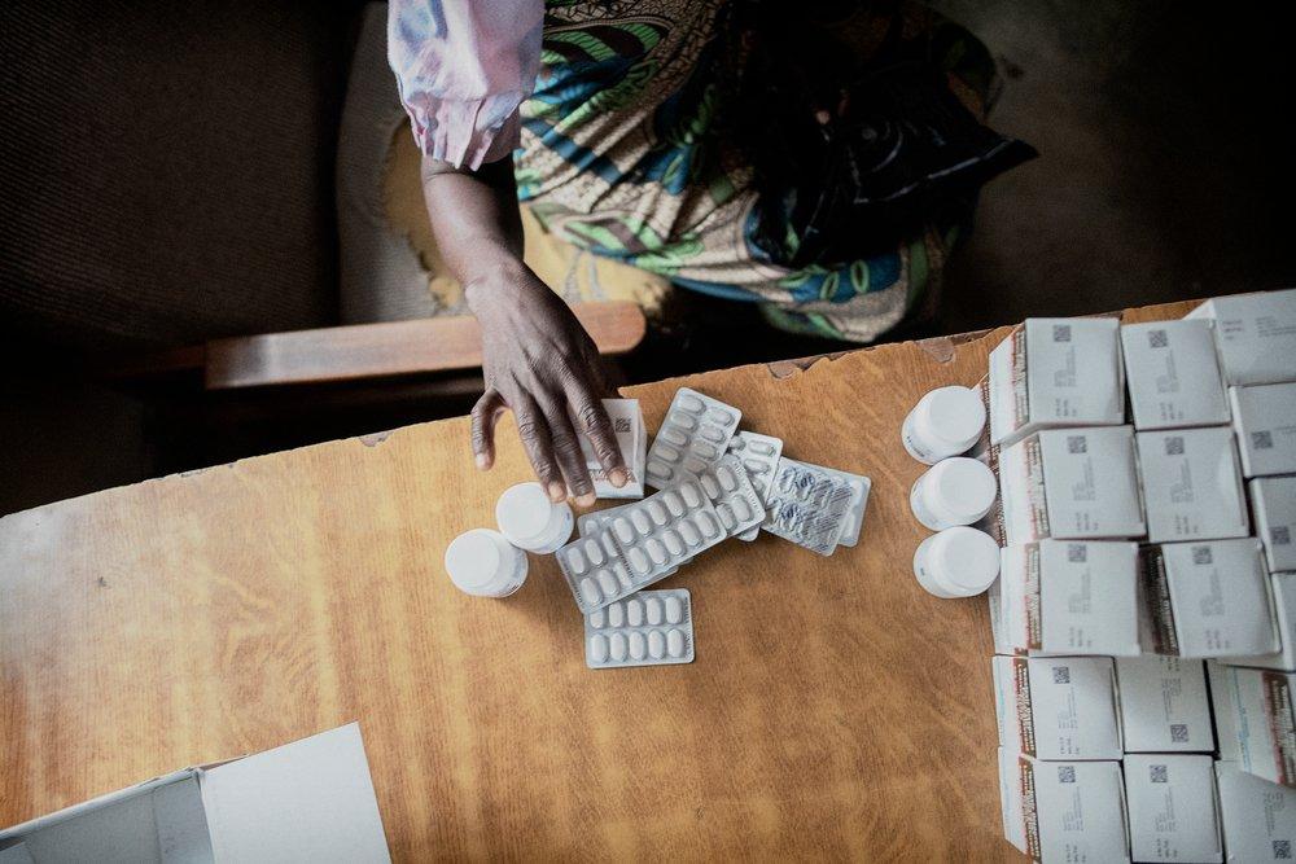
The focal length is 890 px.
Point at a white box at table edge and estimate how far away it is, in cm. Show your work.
Position in the image: (1043, 391)
Opposite edges: (990, 407), (1120, 350)
Apparent size = sqrt((1120 - 990)^2 + (407 - 350)^2) = 142 px
True size ≈ 7.9 cm
Depth = focal length * true size / apparent size = 890 * 7.9 / 142 = 49.5 cm
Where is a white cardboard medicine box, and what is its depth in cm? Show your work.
Position in the image: (1071, 486)
Opposite edges: (999, 491), (1137, 481)
Apparent size = sqrt((1137 - 999)^2 + (491 - 481)^2) = 138 px
True size ≈ 7.5 cm
Depth = focal length * true size / apparent size = 890 * 7.5 / 138 = 48.4 cm
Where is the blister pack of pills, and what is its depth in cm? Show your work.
Position in the image: (640, 545)
Opposite edges: (570, 586), (712, 505)
Apparent size = sqrt((712 - 570)^2 + (586 - 505)^2) = 163 px
True size ≈ 10.5 cm
Depth = focal length * true size / apparent size = 890 * 10.5 / 163 = 57.3 cm
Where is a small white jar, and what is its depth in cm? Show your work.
Position in the image: (957, 562)
Opposite edges: (914, 570), (998, 555)
Apparent size = sqrt((998 - 914)^2 + (570 - 555)^2) = 85 px
True size ≈ 5.2 cm
Depth = focal length * true size / apparent size = 890 * 5.2 / 85 = 54.4 cm
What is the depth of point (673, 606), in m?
0.57
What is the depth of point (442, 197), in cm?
63.0
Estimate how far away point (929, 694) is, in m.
0.56
